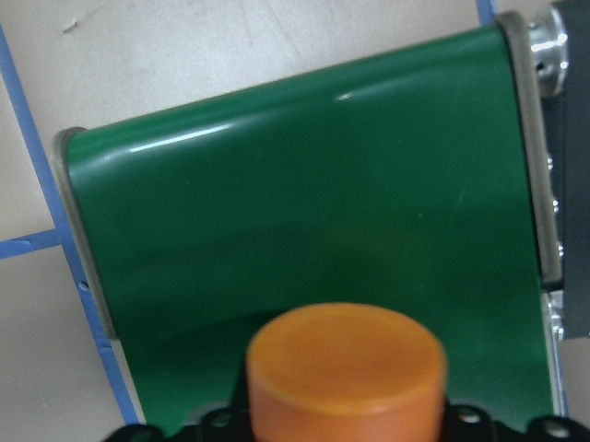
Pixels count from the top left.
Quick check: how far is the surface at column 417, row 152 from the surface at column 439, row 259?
Around 3.5 cm.
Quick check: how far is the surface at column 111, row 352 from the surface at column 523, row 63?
Around 25.4 cm.
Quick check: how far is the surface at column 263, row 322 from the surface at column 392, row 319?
Around 4.6 cm.
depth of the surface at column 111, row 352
Around 25.7 cm.
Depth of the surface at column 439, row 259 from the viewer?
Around 13.8 cm.
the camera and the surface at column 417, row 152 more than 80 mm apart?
Yes.
